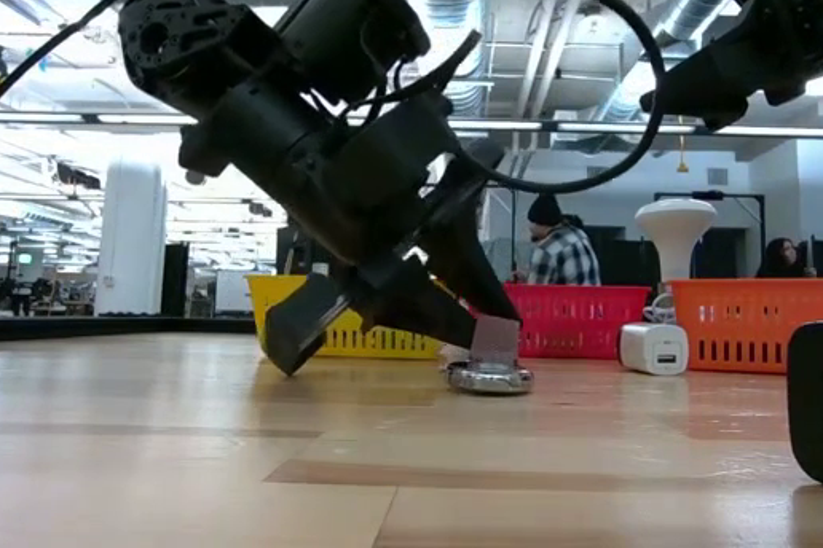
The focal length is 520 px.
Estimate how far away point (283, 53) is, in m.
0.291
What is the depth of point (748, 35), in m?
0.319
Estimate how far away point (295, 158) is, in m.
0.275
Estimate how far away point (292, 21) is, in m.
0.301
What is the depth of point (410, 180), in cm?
22.6
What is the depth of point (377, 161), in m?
0.224
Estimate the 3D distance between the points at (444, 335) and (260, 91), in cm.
16.6
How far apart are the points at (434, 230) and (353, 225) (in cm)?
5.8
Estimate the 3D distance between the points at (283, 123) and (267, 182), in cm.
3.3
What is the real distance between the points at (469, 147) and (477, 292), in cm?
8.8
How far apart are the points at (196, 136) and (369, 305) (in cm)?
14.1
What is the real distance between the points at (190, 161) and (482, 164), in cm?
16.6
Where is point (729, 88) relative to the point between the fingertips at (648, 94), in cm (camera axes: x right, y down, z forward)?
4.1, 0.5, -2.7
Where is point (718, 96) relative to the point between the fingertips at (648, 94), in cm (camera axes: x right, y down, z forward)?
5.7, -0.5, 2.0
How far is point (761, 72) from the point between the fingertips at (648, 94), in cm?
6.6
